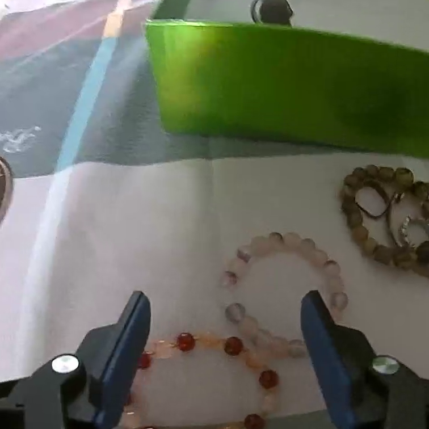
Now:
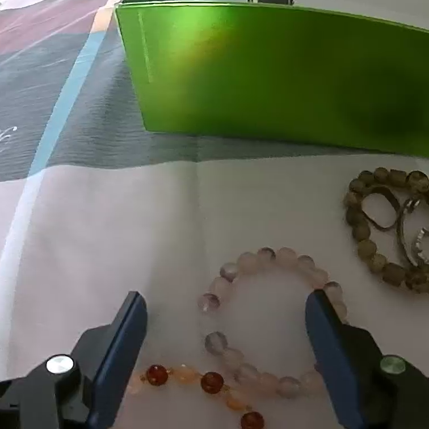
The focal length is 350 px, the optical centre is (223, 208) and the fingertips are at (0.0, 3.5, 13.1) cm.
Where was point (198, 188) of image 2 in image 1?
[212, 182]
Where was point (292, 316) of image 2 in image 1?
[297, 293]
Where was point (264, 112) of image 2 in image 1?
[268, 117]
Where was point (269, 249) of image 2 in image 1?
[277, 234]
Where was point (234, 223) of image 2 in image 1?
[245, 212]
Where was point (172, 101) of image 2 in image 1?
[187, 108]
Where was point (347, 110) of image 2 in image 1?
[341, 116]
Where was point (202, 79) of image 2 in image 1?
[214, 89]
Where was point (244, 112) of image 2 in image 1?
[251, 117]
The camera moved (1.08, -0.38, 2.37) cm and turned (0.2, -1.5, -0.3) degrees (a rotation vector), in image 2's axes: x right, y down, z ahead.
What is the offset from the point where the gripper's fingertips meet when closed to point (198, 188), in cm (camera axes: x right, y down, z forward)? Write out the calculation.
Match in image 1: (212, 182)
Lens distortion: small
With the camera's turn undone = (212, 182) rotated by (-0.2, 1.5, 0.3) degrees = (221, 183)
Shift in x = 221 - 198 = 23 px
Pixels from centre = 221 - 223 = -2 px
Depth = (focal length · move right - pixels from centre · move ahead) / shift = (350 · 1.08 - (-2) · 2.37) / 23 = (378 - (-4.74)) / 23 = 382.74 / 23 = 16.6 cm
Right of the camera = (x - centre x) · depth / focal length = (198 - 223) · 16.6 / 350 = -1.2 cm
Down from the camera = (y - centre y) · depth / focal length = (188 - 208) · 16.6 / 350 = -0.9 cm
Offset = (right, down, depth) - fingertips = (-1.2, -0.9, 16.6) - (0.0, 3.5, 13.1) = (-1.2, -4.4, 3.5) cm
If I closed now, would that point be between the fingertips? no
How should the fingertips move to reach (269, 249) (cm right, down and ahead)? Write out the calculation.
Match in image 1: (277, 234)
Lens distortion: small
With the camera's turn undone = (277, 234) rotated by (-0.2, 1.5, 0.3) degrees = (286, 236)
Shift in x = 286 - 269 = 17 px
Pixels from centre = 286 - 223 = 63 px
Depth = (focal length · move right - pixels from centre · move ahead) / shift = (350 · 1.08 - 63 · 2.37) / 17 = (378 - 149.31) / 17 = 228.69 / 17 = 13.5 cm
Right of the camera = (x - centre x) · depth / focal length = (269 - 223) · 13.5 / 350 = 1.8 cm
Down from the camera = (y - centre y) · depth / focal length = (249 - 208) · 13.5 / 350 = 1.6 cm
Offset = (right, down, depth) - fingertips = (1.8, 1.6, 13.5) - (0.0, 3.5, 13.1) = (1.8, -1.9, 0.4) cm
If I closed now, would that point be between the fingertips? maybe
